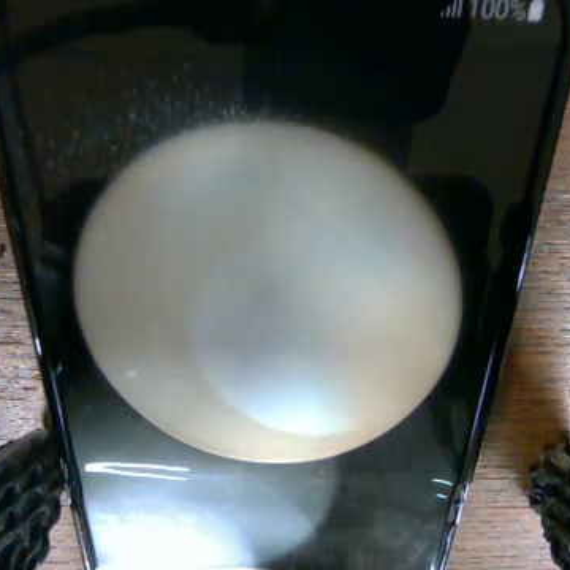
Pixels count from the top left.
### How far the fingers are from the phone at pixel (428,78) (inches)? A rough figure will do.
The gap is 3 inches.

